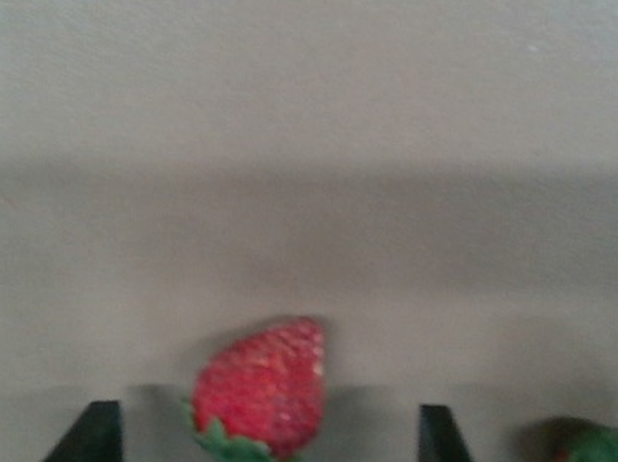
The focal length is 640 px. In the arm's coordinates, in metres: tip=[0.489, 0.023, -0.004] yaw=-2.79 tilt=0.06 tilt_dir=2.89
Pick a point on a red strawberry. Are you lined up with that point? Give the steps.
Red strawberry: at (259, 388)
Going straight down, the gripper lands at: (275, 429)
Error right in the picture ≈ -0.003 m
Error up in the picture ≈ 0.019 m
Picture right, in the arm's axes = (cos(yaw), sin(yaw)) = (cos(-2.79), sin(-2.79)) = (-0.939, -0.344)
Picture up, in the arm's axes = (-sin(yaw), cos(yaw)) = (0.344, -0.939)
Move = error right × picture right + error up × picture up = -0.003 × (-0.939, -0.344) + 0.019 × (0.344, -0.939) = (0.009, -0.017) m
New position = tip + move = (0.489, 0.023) + (0.009, -0.017) = (0.498, 0.006) m
Length of the move = √(0.009² + (-0.017)²) = 0.019 m
Lined up (within 0.02 m)? 0.019 < 0.02, so yes
